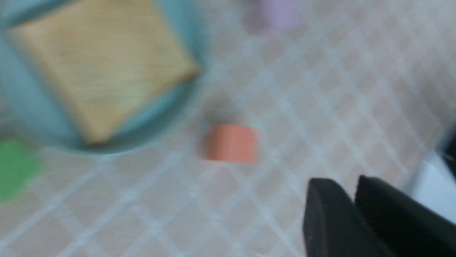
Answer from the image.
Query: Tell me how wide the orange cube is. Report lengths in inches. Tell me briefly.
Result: About 1.9 in.
